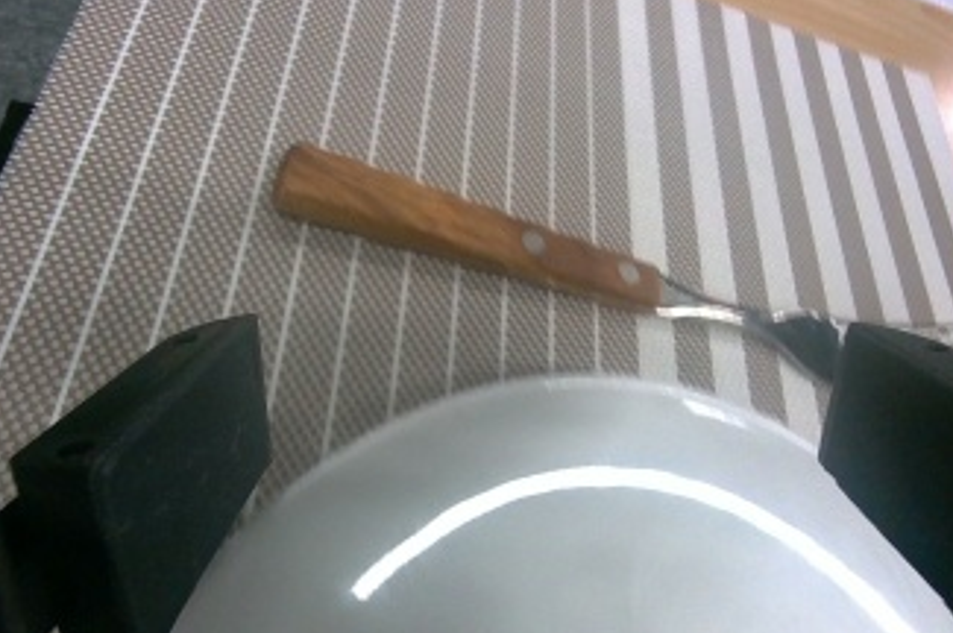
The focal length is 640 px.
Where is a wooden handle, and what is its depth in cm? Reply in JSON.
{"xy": [350, 197], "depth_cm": 14.8}
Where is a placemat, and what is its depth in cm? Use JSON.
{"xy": [608, 106], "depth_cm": 20.4}
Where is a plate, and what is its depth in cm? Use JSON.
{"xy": [579, 526], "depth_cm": 13.6}
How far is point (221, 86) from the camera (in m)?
0.165
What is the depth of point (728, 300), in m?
0.185
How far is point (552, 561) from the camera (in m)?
0.133
